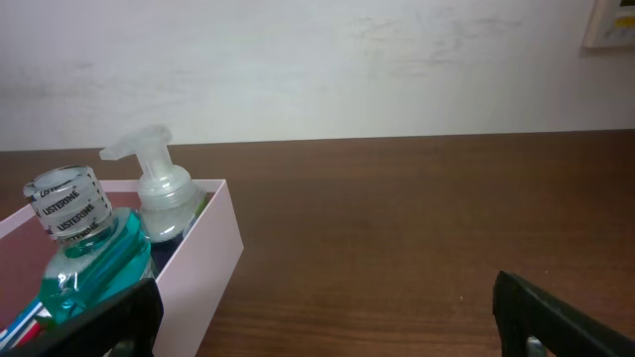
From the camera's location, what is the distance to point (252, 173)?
21.01 inches

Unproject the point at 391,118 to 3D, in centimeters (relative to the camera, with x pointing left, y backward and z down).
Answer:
(-14.2, -59.6, -11.0)

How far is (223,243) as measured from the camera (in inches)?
12.46

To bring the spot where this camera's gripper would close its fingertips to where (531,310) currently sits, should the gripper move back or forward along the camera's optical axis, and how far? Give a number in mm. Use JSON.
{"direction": "back", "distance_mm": 19}

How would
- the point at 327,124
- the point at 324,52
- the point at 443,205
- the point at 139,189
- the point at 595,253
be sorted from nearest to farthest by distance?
1. the point at 139,189
2. the point at 595,253
3. the point at 443,205
4. the point at 324,52
5. the point at 327,124

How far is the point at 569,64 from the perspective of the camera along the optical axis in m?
0.52

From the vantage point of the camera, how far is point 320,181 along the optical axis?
48.9 cm

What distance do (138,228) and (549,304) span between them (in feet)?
0.72

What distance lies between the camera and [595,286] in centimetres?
28.8

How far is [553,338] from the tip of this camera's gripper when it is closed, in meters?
0.06

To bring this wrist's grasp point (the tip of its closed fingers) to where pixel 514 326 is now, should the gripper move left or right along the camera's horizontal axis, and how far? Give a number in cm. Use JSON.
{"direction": "right", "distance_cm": 5.2}

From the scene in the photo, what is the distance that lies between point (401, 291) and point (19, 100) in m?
0.84

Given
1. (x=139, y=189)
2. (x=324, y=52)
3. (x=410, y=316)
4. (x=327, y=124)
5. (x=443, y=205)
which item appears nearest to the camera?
(x=139, y=189)

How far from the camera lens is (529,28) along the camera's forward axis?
497 millimetres

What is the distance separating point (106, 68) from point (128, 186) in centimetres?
39.7

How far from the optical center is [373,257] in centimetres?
34.2

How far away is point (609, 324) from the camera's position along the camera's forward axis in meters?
0.26

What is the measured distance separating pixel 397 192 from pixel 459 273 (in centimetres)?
15.3

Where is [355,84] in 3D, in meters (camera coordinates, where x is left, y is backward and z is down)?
(-0.073, -0.573, -0.166)

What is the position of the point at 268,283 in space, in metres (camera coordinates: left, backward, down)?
(0.047, -0.324, 0.106)

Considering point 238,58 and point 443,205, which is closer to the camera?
point 443,205

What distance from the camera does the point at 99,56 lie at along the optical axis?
1.969 feet

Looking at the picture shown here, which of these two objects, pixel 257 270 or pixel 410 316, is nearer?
pixel 410 316

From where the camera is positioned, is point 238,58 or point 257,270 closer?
point 257,270

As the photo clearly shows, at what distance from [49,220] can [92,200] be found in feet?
0.07

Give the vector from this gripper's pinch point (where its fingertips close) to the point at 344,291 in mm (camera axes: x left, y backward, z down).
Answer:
(-29, -212, 73)

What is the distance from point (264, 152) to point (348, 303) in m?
0.37
